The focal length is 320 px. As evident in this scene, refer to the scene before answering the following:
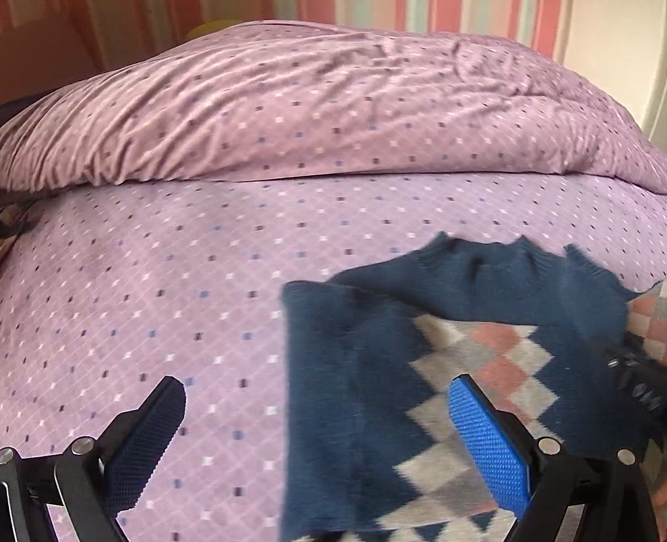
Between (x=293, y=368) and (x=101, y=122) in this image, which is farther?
(x=101, y=122)

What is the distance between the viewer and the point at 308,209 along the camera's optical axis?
0.42 meters

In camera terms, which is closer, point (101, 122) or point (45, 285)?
point (45, 285)

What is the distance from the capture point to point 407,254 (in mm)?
339

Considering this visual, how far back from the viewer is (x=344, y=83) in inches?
17.33

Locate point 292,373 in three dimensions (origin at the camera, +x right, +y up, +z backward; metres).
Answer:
(-0.030, -0.078, -0.235)

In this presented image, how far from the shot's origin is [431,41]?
552 millimetres

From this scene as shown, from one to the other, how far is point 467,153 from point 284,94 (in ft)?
0.94

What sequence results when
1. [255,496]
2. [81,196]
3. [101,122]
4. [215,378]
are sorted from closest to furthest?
[255,496]
[215,378]
[101,122]
[81,196]

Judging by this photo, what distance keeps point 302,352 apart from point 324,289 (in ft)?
0.18

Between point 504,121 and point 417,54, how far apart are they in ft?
0.70

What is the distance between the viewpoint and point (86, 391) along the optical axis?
0.822ft

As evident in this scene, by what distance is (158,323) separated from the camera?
30.8 centimetres

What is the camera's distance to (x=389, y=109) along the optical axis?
0.43 m

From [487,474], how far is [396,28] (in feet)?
4.76

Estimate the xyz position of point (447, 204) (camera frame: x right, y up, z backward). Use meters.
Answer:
(0.160, 0.093, -0.428)

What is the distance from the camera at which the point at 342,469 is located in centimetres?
19.1
